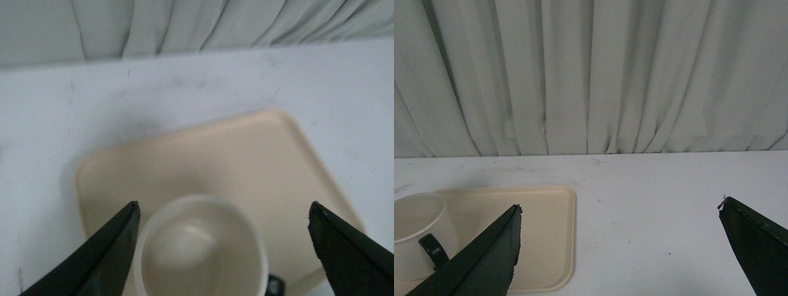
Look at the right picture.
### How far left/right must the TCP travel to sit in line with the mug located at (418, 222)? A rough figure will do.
29 centimetres left

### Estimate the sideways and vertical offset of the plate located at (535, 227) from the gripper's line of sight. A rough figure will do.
11 centimetres left, 26 centimetres down

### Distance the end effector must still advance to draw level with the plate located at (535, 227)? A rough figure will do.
23 centimetres

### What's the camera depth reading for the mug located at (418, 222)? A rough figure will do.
39 centimetres

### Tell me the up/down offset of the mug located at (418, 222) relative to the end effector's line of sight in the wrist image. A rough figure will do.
23 centimetres down

